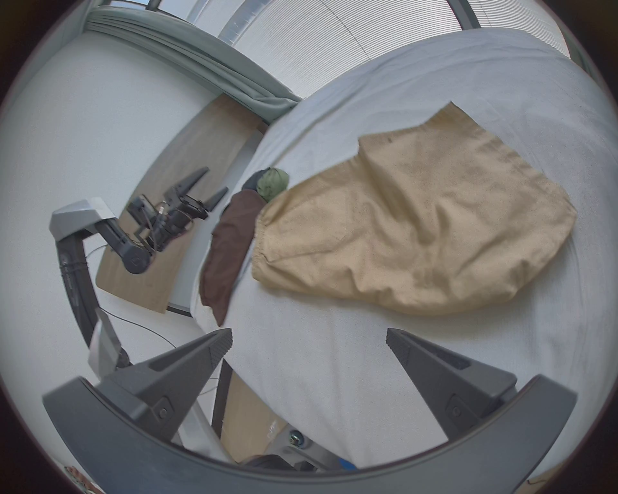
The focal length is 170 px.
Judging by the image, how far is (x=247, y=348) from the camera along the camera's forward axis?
11.59 inches

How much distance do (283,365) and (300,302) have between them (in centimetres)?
10.3

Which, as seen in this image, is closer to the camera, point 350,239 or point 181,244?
point 350,239

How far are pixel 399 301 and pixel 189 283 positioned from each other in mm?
959

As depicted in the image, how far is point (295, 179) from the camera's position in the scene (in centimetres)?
43.0

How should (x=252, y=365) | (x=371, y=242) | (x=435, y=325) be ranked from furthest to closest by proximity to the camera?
(x=252, y=365) > (x=371, y=242) > (x=435, y=325)

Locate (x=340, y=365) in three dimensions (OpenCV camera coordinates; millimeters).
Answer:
(38, 139, 170)

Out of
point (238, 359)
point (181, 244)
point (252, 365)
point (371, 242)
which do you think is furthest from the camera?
point (181, 244)

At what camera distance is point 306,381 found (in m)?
0.187

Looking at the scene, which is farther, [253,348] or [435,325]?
[253,348]

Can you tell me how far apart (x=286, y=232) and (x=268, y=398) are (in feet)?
0.961

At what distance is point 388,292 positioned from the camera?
0.146 metres

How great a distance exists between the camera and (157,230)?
11.44 inches

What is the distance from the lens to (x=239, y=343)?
1.040ft

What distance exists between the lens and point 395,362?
0.135m

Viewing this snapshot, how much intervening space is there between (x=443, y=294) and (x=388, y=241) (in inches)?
3.53

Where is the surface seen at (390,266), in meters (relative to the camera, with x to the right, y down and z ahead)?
(0.093, 0.021, 0.176)

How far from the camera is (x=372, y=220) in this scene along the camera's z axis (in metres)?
0.209

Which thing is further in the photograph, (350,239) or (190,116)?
(190,116)

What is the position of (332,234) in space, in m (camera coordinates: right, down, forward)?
(0.033, -0.018, 0.229)

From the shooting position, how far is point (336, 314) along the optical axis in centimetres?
20.4

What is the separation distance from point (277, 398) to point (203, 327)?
0.462 metres

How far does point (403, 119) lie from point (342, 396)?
457 mm
